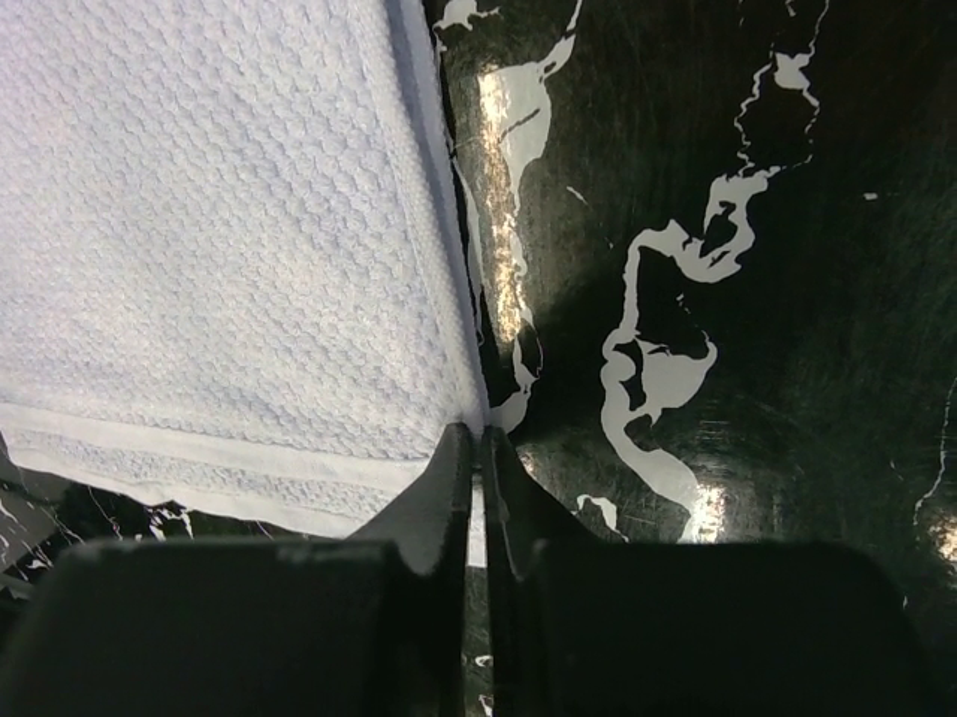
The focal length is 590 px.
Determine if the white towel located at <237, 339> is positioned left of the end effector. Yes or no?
yes
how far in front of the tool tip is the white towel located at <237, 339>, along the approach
0.025 m
